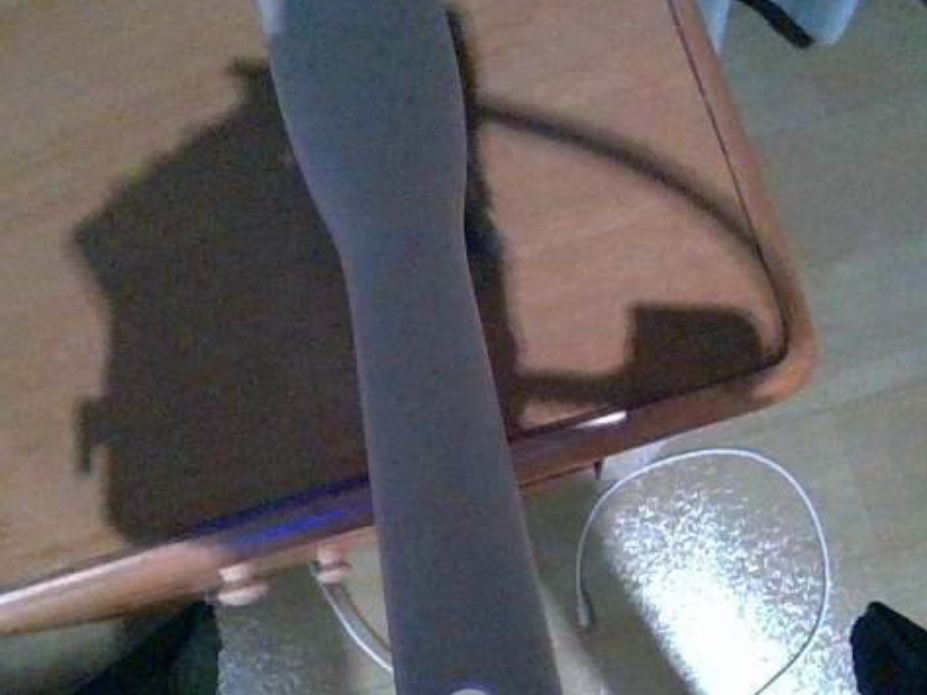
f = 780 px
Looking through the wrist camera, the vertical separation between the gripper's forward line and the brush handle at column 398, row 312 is 2.0 centimetres up.
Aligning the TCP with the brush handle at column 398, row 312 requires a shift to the left.
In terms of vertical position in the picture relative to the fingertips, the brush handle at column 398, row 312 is further up.
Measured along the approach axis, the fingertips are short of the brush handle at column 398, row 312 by 6.5 centimetres.
